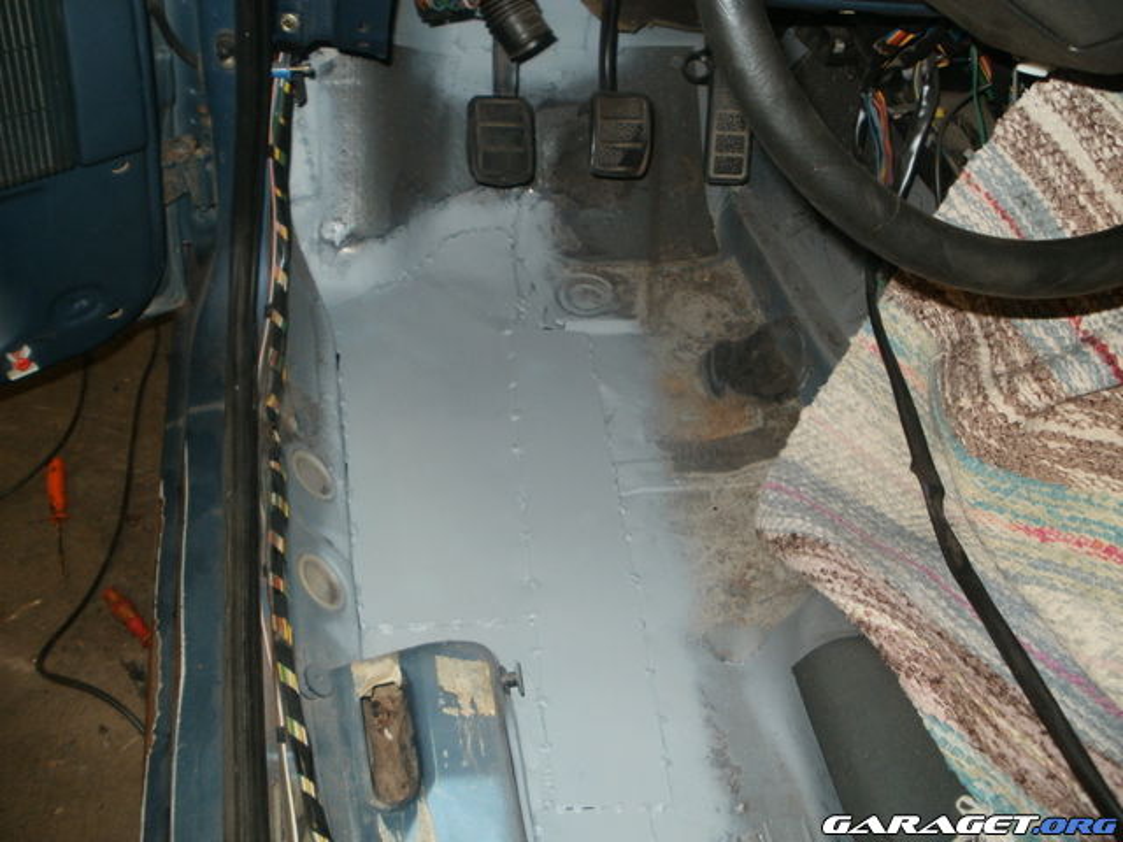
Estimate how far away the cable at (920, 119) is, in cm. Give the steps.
Edges: (929, 55), (907, 198)
Actual size across the view: about 10.7 cm
Size in the image = sqrt((929 - 907)^2 + (198 - 55)^2) = 145 px
Focal length: about 1170 px
Distance from the camera = focal length * actual size / size in the image = 1170 * 10.7 / 145 = 86.3 cm
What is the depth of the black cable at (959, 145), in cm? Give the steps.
Edges: (988, 105), (931, 183)
Actual size across the view: about 7.5 cm
Size in the image = sqrt((988 - 931)^2 + (183 - 105)^2) = 97 px
Distance from the camera = focal length * actual size / size in the image = 1170 * 7.5 / 97 = 90.5 cm
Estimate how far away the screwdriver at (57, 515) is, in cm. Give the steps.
Edges: (56, 455), (62, 576)
Actual size across the view: about 14.0 cm
Size in the image = sqrt((62 - 56)^2 + (576 - 455)^2) = 121 px
Distance from the camera = focal length * actual size / size in the image = 1170 * 14.0 / 121 = 135.4 cm
